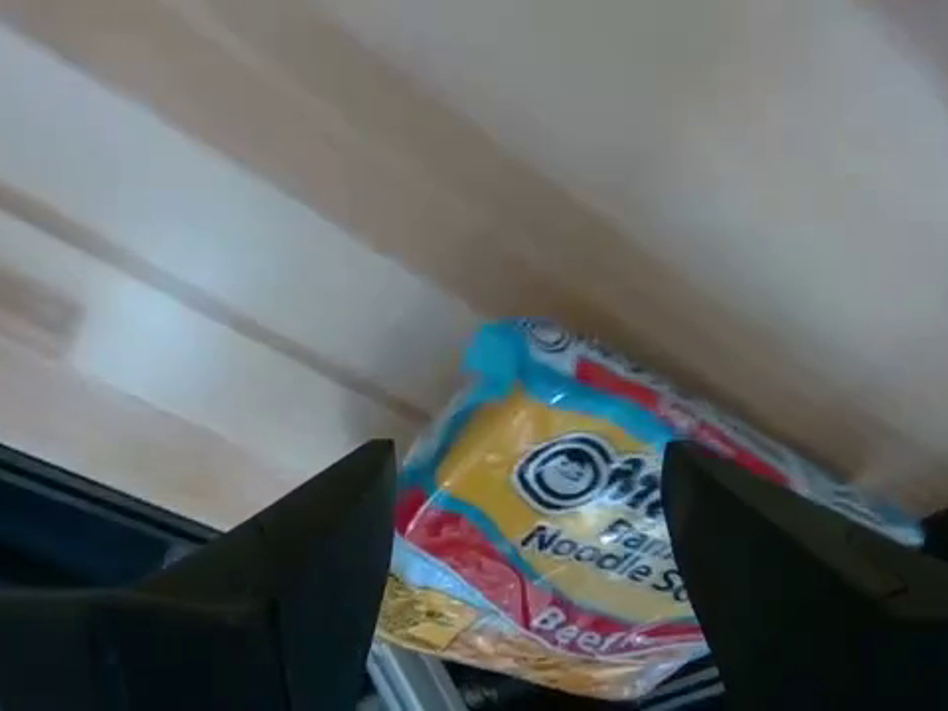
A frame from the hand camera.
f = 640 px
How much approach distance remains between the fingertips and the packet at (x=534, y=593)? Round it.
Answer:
2 cm from the fingertips.
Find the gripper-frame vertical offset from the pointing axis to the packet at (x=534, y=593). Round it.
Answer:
It's 5 cm down.
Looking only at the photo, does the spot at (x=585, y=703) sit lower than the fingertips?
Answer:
Yes.
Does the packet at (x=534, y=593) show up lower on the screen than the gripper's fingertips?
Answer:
Yes.
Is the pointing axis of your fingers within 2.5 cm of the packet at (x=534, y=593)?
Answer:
No
